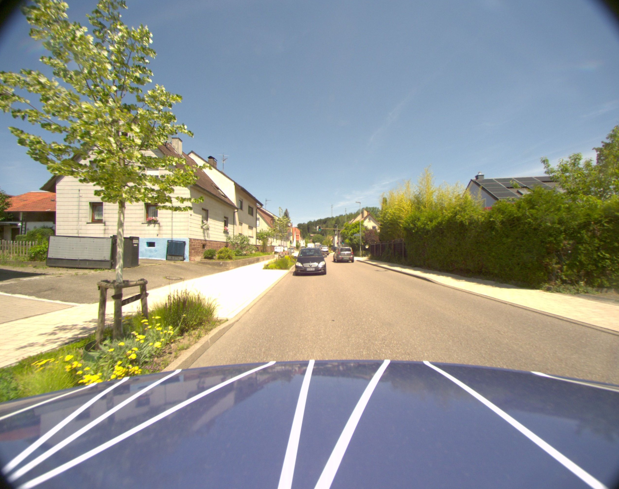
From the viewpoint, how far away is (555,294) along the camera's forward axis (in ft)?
19.9

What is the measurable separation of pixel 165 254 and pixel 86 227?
5.56 meters

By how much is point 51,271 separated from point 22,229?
2247 centimetres

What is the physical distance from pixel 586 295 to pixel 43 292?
14893mm

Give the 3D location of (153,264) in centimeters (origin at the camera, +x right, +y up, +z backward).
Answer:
(-914, -119, -1313)

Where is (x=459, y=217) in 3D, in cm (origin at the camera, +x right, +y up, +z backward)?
(677, 122, -998)

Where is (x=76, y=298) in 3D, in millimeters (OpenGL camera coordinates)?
(-6522, -1516, -6272)

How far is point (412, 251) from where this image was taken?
14800mm

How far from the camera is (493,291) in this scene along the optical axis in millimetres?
7333

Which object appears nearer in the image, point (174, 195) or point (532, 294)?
point (174, 195)

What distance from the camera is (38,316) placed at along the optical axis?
4921mm

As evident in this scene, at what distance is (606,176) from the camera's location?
727 cm

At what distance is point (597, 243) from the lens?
5.81m

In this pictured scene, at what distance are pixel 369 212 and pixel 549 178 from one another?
52.6 m

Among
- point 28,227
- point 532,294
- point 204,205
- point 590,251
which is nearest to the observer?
point 590,251

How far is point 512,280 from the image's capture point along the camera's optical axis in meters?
7.36

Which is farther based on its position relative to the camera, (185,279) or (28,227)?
(28,227)

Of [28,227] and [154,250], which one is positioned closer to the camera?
[154,250]

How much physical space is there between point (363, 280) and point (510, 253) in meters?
5.64

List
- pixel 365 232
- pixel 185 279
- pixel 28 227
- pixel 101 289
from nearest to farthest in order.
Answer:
pixel 101 289, pixel 185 279, pixel 28 227, pixel 365 232

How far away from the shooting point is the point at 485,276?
8780 millimetres

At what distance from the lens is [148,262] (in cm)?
1421

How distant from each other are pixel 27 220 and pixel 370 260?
106 feet
